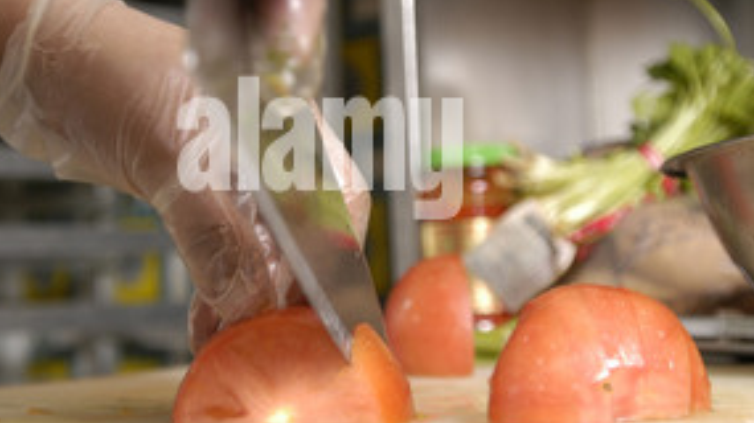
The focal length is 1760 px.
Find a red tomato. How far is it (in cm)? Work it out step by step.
Position in the image: (292, 379)
Edges: (183, 379), (406, 379)
Span in the image = 406 - 183 = 223 px
Actual span: about 7.6 cm
Depth = focal length * actual span / span in the image = 1760 * 7.6 / 223 = 60.0 cm
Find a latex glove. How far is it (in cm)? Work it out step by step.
Position in the image: (136, 138)
Edges: (27, 14), (289, 302)
Span in the image = sqrt((289 - 27)^2 + (302 - 14)^2) = 389 px
Actual span: about 14.8 cm
Depth = focal length * actual span / span in the image = 1760 * 14.8 / 389 = 67.0 cm
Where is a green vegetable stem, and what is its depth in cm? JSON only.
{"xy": [660, 128], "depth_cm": 93.9}
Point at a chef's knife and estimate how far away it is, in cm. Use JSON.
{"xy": [310, 173], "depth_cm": 59.9}
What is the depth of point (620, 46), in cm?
111.7
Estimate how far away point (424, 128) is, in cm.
107.1
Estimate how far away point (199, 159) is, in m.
0.67
